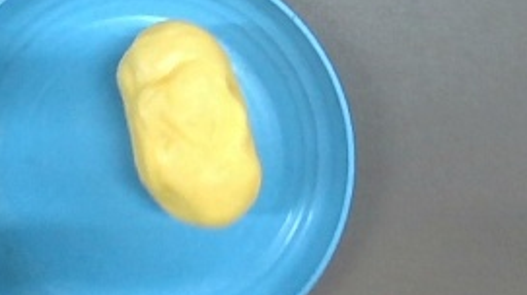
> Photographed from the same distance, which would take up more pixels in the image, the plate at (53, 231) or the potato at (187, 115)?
the plate
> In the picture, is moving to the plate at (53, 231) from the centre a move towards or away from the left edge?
towards
